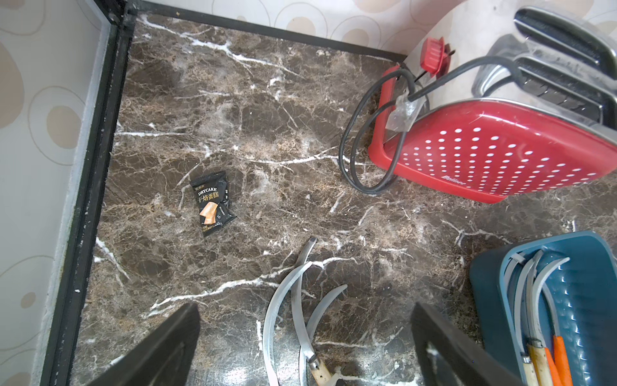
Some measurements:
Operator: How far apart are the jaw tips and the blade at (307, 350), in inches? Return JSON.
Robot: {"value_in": 11.0}
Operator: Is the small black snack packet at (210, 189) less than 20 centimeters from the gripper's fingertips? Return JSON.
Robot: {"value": false}
